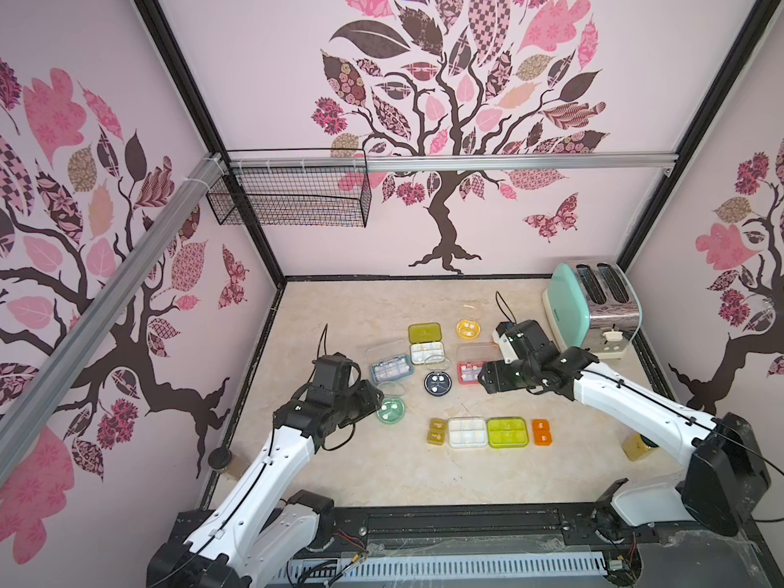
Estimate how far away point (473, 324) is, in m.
1.093
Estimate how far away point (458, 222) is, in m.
1.127
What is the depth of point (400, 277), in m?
1.256
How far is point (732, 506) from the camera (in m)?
0.419
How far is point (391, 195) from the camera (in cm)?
105.1
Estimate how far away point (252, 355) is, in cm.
108.9
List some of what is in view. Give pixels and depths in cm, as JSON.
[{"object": "orange two-cell pillbox", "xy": [541, 427], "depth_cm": 88.6}, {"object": "yellow small pillbox", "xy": [436, 434], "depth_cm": 86.3}, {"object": "white square pillbox", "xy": [463, 432], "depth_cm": 87.5}, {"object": "lime green square pillbox", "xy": [504, 432], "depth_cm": 87.8}, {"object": "mint green toaster", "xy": [588, 306], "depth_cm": 91.2}, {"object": "black wire basket", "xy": [270, 185], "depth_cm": 95.7}]
